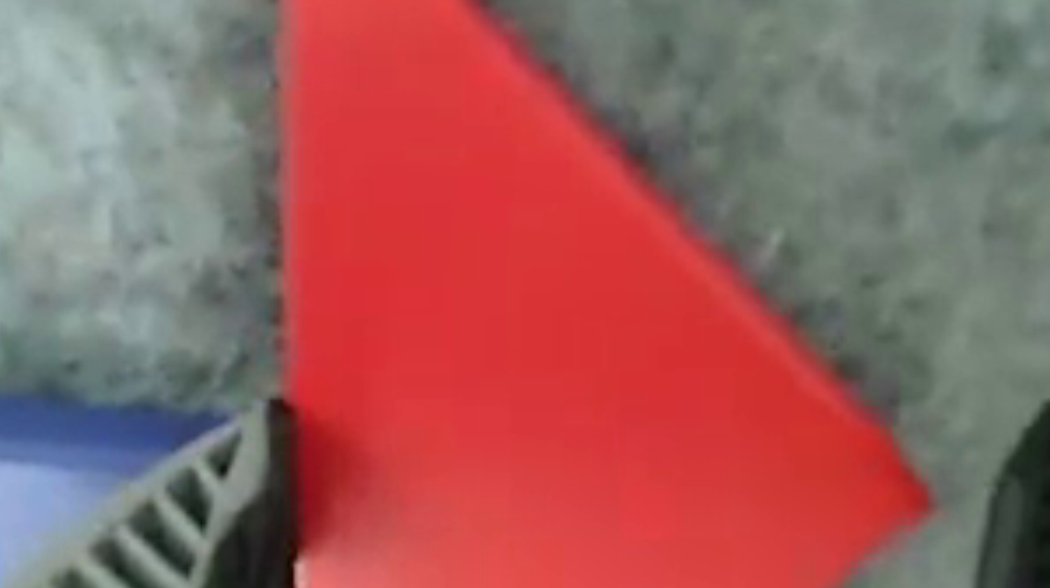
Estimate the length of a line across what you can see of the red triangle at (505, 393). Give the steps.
Actual size: about 4.4 cm
Opposite edges: (291, 397), (840, 387)
Size in pixels = sqrt((840 - 291)^2 + (397 - 387)^2) = 549 px
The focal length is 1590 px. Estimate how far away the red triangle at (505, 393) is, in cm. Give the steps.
Distance = focal length * actual size / size in pixels = 1590 * 4.4 / 549 = 12.7 cm
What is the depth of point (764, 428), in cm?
12.8
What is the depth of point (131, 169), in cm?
13.4
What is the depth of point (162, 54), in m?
0.130
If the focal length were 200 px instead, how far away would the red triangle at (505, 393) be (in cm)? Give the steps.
Distance = focal length * actual size / size in pixels = 200 * 4.4 / 549 = 1.6 cm
